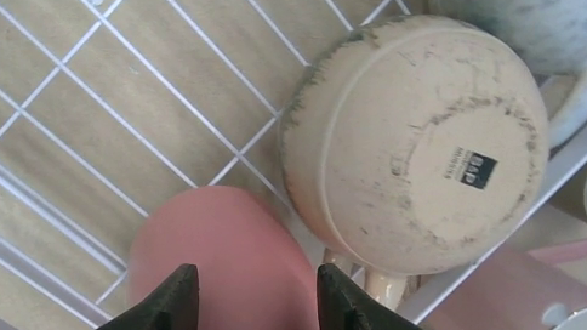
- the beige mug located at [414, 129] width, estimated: 9 cm
